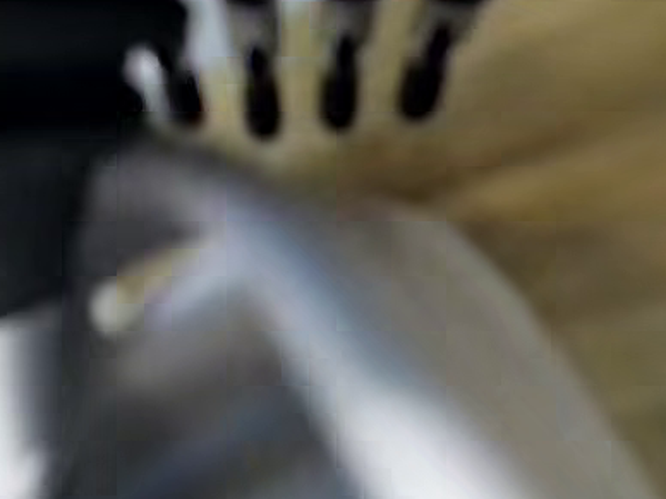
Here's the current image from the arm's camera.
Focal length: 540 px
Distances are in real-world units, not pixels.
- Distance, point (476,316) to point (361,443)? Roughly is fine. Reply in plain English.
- The distance of point (476,316) from point (361,443) is about 0.04 meters.
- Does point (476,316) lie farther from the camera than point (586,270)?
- no
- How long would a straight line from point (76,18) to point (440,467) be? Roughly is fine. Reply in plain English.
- A straight line from point (76,18) to point (440,467) would be 0.09 meters long.
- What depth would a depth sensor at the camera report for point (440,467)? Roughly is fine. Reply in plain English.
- The camera sees point (440,467) at a depth of 0.09 meters.
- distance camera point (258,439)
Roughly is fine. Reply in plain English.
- The distance from the camera to point (258,439) is 0.14 meters.
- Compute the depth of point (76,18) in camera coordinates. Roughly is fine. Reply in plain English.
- Point (76,18) sits 0.07 meters from the camera.
